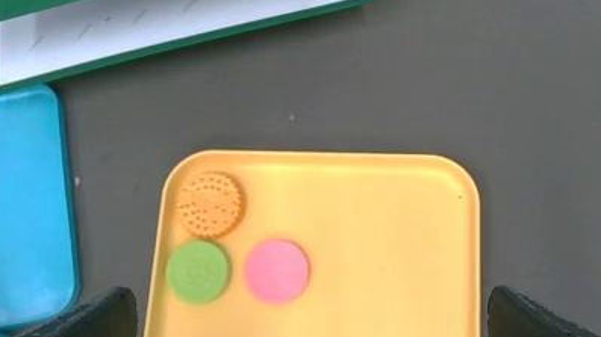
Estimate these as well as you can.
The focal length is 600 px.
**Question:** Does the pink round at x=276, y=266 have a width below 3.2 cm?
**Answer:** nope

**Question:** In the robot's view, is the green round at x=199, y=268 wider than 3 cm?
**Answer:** yep

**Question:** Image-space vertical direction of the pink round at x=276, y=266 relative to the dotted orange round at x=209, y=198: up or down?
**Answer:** down

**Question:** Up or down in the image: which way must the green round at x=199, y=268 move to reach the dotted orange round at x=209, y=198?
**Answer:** up

